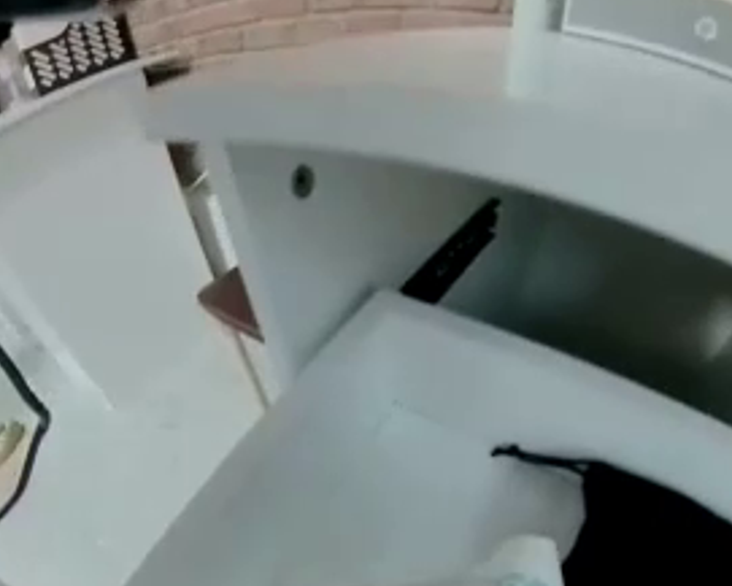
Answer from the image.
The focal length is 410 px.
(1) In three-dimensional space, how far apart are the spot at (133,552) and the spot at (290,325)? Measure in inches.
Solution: My estimate is 31.9 inches.
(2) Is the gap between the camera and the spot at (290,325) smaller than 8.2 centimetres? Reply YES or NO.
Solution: NO.
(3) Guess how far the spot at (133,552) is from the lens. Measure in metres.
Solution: Estimated at 0.663 metres.
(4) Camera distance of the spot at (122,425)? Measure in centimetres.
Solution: I'd say 90.4 centimetres.
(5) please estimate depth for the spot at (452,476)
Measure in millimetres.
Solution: Estimated at 206 millimetres.
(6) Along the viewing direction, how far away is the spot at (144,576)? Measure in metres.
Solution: Maybe 0.116 metres.
